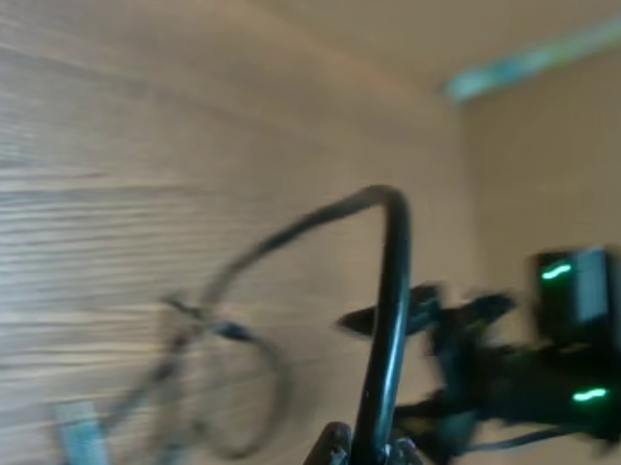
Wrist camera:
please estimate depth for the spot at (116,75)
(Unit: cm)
55.6 cm
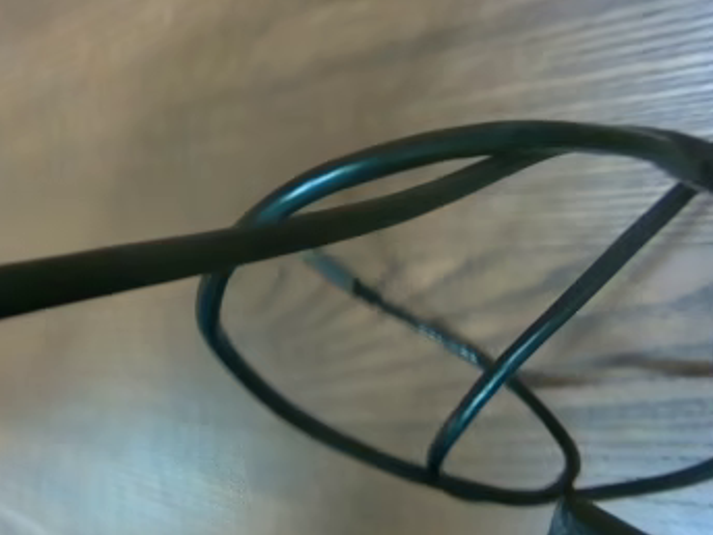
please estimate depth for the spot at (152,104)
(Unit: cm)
36.6 cm
